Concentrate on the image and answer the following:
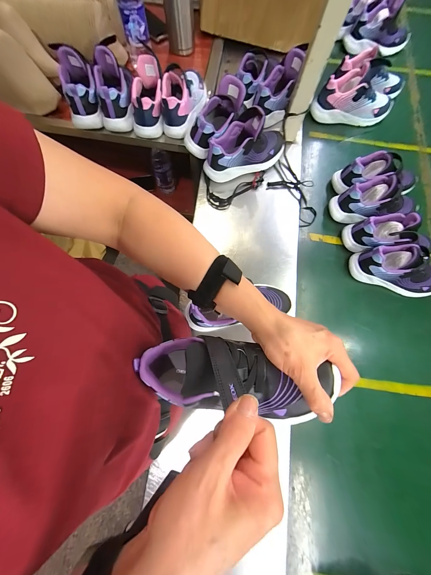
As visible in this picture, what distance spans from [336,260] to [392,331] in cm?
22.0

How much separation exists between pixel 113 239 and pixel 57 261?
0.084m

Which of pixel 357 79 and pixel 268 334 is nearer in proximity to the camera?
pixel 268 334

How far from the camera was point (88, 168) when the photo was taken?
0.213m

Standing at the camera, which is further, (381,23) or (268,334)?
(381,23)

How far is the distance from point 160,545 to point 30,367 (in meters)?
0.134

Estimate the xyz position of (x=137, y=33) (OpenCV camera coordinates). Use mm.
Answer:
(-207, -676, 588)

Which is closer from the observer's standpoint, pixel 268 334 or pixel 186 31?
pixel 268 334

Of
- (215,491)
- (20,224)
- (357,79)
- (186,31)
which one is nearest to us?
(215,491)

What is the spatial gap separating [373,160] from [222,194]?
40.2 cm

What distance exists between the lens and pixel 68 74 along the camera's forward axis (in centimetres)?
55.5

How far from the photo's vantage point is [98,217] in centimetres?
21.8

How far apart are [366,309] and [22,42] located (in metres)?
1.100

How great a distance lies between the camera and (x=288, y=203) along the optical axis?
59.5 centimetres

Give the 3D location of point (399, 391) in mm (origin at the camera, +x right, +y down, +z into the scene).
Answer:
(421, 238, 504)

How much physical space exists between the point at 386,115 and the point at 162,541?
1071mm

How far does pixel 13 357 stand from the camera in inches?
5.81

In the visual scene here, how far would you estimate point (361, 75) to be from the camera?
62.6 cm

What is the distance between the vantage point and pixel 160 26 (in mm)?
742

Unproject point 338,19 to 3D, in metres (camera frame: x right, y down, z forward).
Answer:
(0.223, -0.489, 0.402)

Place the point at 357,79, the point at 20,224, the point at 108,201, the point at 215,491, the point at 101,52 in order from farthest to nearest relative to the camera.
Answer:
the point at 357,79 > the point at 101,52 > the point at 108,201 > the point at 20,224 > the point at 215,491

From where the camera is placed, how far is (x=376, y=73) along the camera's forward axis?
0.660m

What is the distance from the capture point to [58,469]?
0.547 feet
